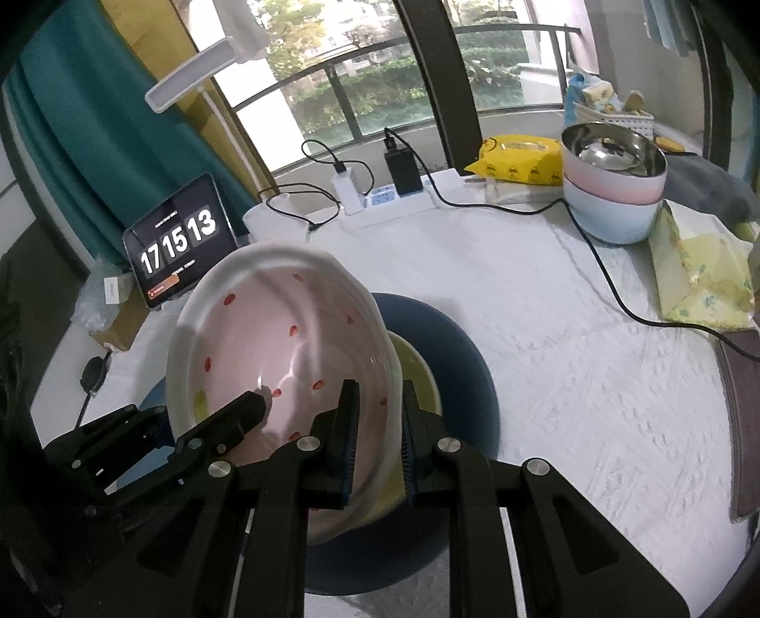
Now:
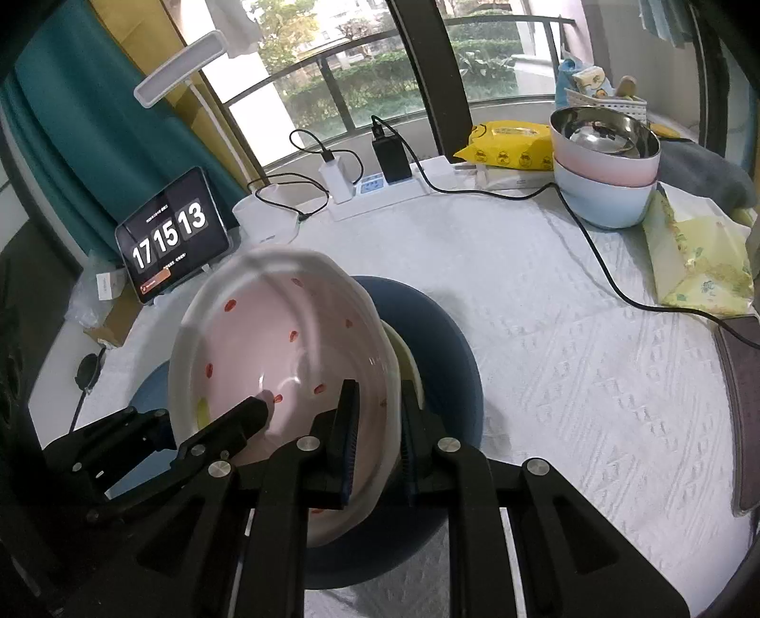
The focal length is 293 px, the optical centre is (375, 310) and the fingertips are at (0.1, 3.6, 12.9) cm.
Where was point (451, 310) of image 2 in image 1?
[464, 325]
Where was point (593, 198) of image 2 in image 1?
[601, 215]
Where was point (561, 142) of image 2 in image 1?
[571, 159]
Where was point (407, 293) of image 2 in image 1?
[421, 308]
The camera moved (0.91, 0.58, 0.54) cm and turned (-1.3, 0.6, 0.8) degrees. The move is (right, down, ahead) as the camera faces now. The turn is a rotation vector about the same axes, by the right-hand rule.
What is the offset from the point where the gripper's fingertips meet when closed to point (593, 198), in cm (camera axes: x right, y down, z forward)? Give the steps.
In image 1: (601, 215)
Lens distortion: too large to triangulate
Depth ~ 19.3 cm
Right of the camera ~ 19.5 cm
Down from the camera ~ -9.9 cm
Offset = (right, down, depth) - fingertips = (19.5, -9.9, 19.3) - (0.1, 3.6, 12.9) = (19.4, -13.5, 6.4) cm
Would the fingertips close on that exact spot? no
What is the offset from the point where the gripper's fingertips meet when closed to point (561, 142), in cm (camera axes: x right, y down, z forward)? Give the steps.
In image 1: (571, 159)
Lens distortion: too large to triangulate
Depth ~ 18.8 cm
Right of the camera ~ 16.5 cm
Down from the camera ~ -14.8 cm
Offset = (right, down, depth) - fingertips = (16.5, -14.8, 18.8) - (0.1, 3.6, 12.9) = (16.4, -18.4, 5.9) cm
Would the fingertips close on that exact spot? no
